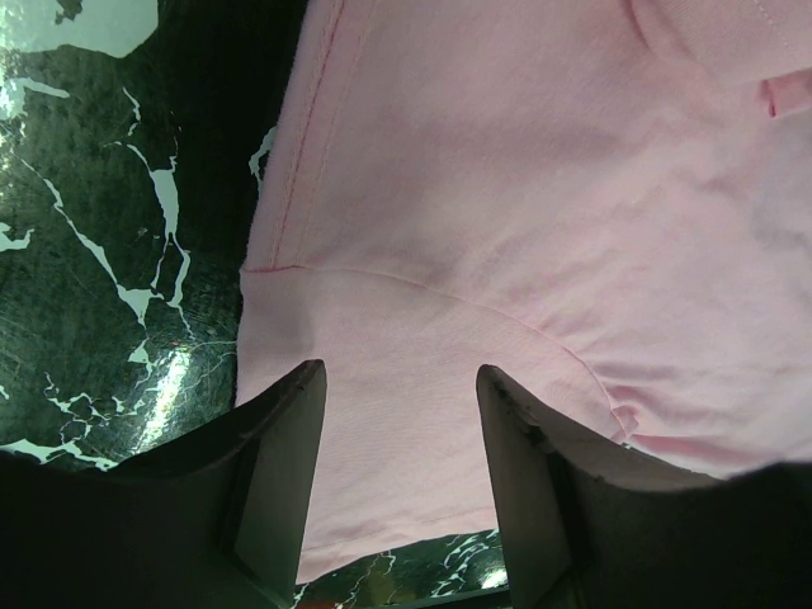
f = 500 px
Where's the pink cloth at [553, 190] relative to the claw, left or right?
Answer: right
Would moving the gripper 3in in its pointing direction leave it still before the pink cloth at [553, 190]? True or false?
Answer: false
